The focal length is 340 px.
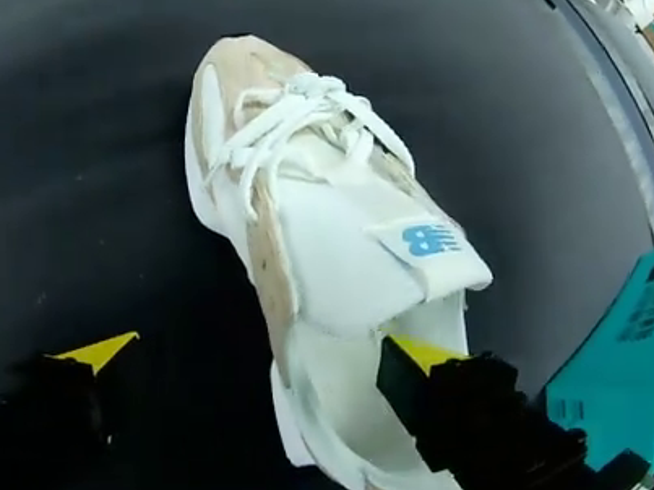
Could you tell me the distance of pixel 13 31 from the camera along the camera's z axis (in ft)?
0.589

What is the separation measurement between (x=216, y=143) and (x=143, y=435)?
17.9 cm

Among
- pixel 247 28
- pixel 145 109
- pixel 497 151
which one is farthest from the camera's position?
pixel 497 151

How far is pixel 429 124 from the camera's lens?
0.283 meters

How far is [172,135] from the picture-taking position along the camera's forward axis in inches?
8.34

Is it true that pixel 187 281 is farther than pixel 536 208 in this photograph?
No

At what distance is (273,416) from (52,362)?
0.157m

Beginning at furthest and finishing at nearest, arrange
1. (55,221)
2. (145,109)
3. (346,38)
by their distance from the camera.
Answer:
(346,38), (145,109), (55,221)

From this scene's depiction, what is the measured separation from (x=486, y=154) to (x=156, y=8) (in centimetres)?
34.0

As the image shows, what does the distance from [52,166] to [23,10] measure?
22.6cm

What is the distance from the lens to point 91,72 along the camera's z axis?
0.657 ft

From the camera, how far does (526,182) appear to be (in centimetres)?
30.9

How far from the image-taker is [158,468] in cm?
16.4

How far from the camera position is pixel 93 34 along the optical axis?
207 mm

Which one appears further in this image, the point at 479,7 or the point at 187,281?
the point at 479,7

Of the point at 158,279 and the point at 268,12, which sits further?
the point at 268,12

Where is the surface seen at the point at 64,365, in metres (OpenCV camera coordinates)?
(-0.063, 0.033, 0.063)

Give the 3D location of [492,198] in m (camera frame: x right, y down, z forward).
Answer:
(0.153, -0.038, 0.287)

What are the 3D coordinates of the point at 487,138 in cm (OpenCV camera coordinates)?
(16.4, -9.9, 30.4)

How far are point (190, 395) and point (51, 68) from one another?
281 mm

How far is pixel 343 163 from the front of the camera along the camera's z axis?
0.400 feet

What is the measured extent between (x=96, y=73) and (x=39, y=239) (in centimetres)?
14.1

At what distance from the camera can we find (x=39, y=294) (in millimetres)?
162
